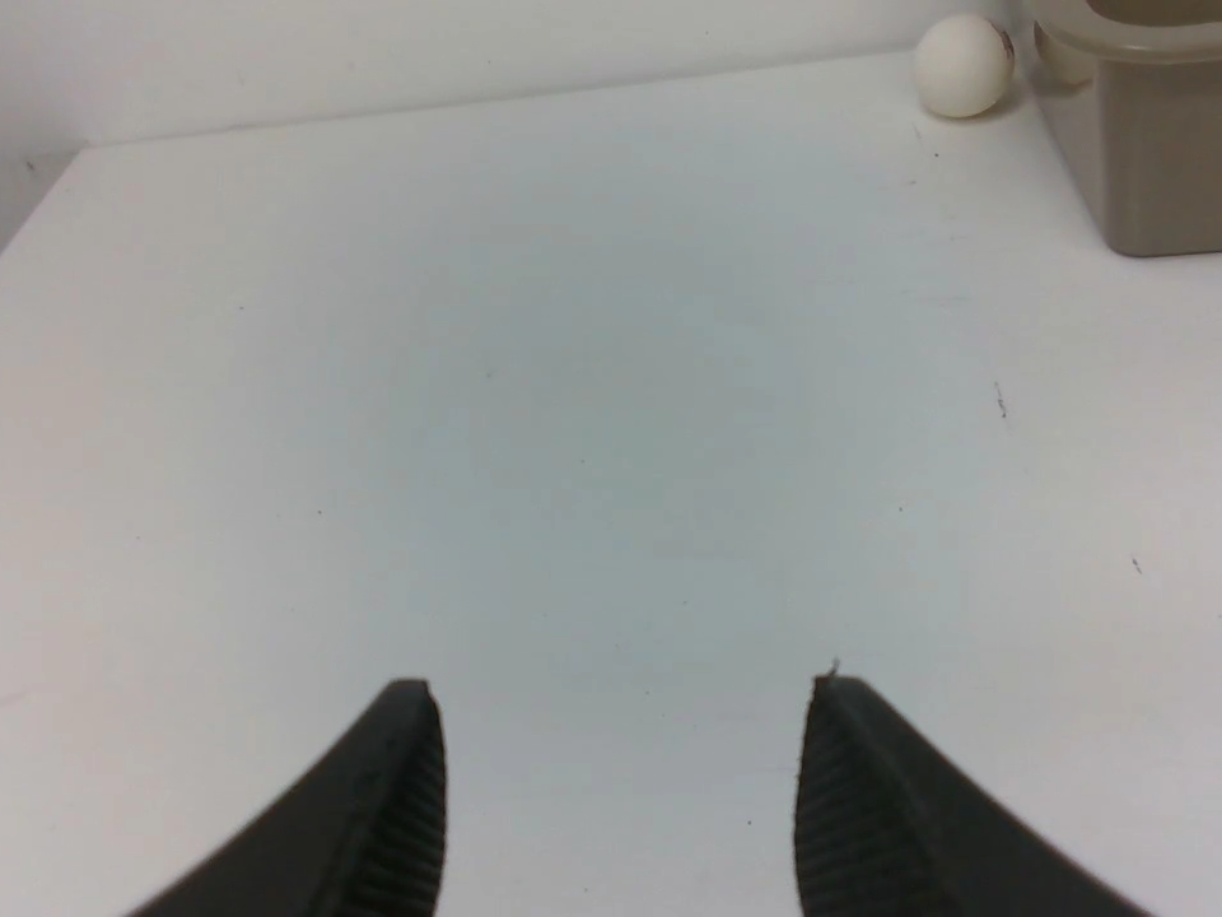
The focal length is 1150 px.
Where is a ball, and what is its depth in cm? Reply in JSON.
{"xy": [962, 55], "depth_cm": 47.8}
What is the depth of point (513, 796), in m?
0.279
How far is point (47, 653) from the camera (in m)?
0.337
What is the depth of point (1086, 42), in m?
0.347
